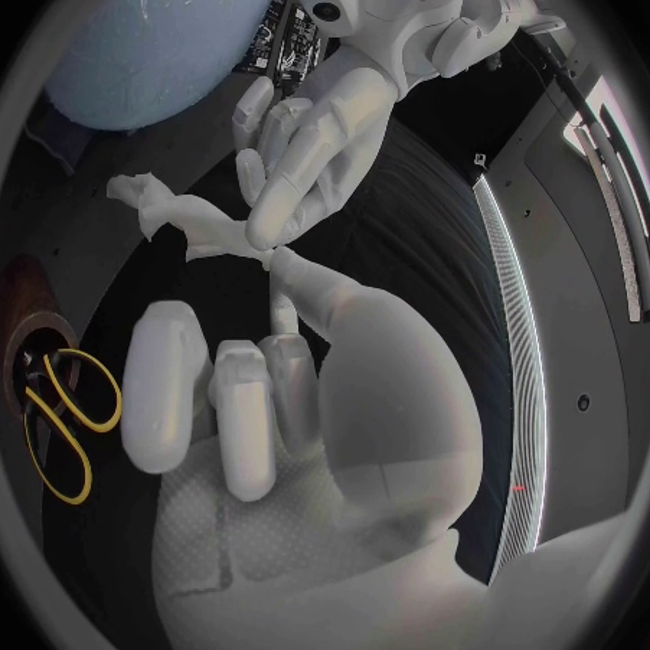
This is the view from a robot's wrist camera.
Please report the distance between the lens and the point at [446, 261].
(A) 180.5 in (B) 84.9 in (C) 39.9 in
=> (C)
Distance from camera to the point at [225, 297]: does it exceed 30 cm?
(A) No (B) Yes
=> (B)
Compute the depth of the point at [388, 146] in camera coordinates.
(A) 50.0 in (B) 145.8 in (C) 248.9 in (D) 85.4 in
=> (A)
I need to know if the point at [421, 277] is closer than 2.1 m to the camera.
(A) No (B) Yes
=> (B)
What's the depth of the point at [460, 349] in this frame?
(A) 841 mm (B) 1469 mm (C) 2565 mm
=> (A)
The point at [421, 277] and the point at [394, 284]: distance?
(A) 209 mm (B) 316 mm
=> (A)
